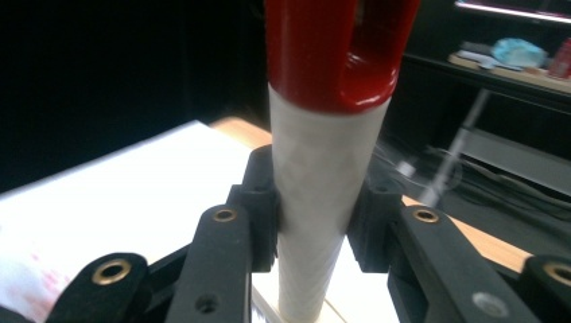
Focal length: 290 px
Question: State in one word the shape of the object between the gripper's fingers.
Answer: Cylinder

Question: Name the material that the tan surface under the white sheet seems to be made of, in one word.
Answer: Wood

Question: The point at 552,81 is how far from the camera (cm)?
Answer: Approximately 88.2 cm.

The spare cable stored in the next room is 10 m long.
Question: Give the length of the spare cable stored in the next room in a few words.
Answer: 10 m long

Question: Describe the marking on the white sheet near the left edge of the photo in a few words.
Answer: Faint, blurry pinkish-red marks

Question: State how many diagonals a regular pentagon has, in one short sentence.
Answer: A regular pentagon has five diagonals.

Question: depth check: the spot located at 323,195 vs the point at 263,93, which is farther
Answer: The point at 263,93 lies farther out.

